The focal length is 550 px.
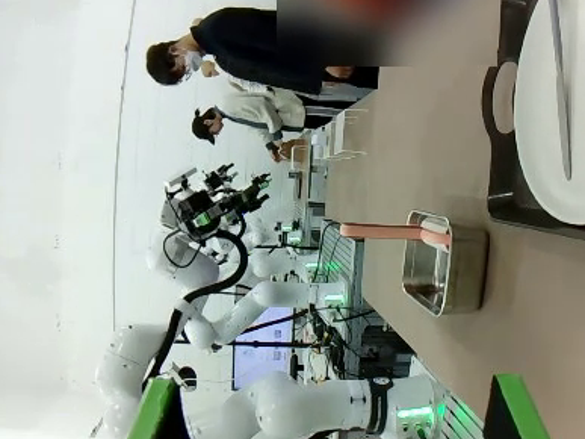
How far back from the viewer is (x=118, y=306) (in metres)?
4.411

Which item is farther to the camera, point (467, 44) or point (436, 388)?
point (436, 388)

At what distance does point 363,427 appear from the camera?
1132mm

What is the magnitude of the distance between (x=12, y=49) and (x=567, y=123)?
469.0cm

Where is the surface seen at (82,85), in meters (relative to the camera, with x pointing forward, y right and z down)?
(4.219, -1.741, -1.104)

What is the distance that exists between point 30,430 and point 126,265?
5.257ft

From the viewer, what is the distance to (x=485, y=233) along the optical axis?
654 millimetres

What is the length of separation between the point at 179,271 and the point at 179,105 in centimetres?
335.3

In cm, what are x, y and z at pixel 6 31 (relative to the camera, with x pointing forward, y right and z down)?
(406.8, -245.9, -160.9)

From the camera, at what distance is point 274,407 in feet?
3.544

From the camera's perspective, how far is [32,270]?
168.18 inches

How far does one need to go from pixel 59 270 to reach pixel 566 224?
4451 mm

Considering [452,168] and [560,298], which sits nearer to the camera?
[560,298]

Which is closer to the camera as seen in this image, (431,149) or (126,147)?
(431,149)

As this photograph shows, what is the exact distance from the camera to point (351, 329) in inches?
88.71

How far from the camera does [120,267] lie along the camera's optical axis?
438.4 centimetres

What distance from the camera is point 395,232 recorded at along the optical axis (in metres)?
0.736

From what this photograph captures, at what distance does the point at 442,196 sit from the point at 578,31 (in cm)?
41.4

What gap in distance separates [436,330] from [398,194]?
34.5 centimetres

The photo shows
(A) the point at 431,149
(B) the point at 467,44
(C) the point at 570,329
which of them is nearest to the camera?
(C) the point at 570,329

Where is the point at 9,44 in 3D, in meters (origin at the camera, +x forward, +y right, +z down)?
(4.087, -2.420, -1.487)

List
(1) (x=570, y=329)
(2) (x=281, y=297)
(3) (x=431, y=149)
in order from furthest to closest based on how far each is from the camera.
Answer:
(2) (x=281, y=297) → (3) (x=431, y=149) → (1) (x=570, y=329)

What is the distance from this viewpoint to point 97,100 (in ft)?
13.937
